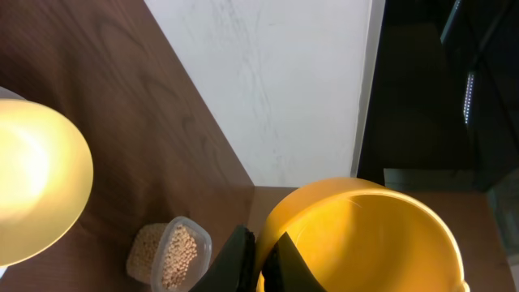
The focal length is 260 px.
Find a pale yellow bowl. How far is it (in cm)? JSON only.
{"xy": [45, 157], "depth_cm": 23.7}
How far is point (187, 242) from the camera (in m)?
0.487
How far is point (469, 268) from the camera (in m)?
0.715
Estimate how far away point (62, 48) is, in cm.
29.8
